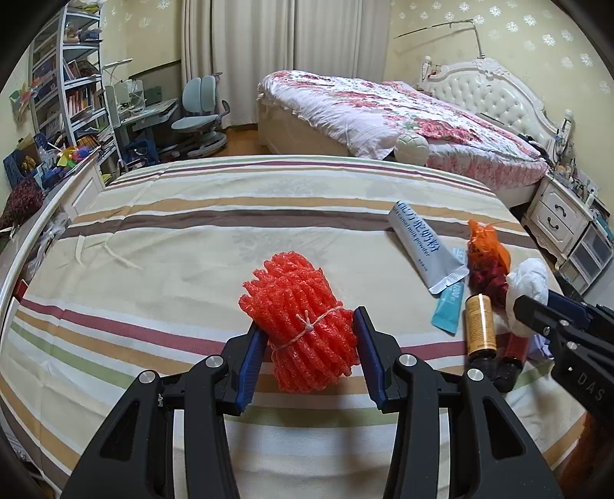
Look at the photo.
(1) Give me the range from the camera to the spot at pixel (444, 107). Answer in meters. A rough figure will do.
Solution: The camera is 1.39m from the spot at pixel (444, 107).
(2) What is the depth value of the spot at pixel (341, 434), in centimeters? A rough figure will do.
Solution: 11cm or so.
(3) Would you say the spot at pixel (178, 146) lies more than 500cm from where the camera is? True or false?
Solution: false
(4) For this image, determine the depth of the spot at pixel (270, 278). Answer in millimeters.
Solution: The camera is 114mm from the spot at pixel (270, 278).
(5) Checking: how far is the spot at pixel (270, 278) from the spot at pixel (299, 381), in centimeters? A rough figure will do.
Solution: Roughly 5cm.
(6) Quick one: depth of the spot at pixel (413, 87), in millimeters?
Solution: Its depth is about 2202mm.
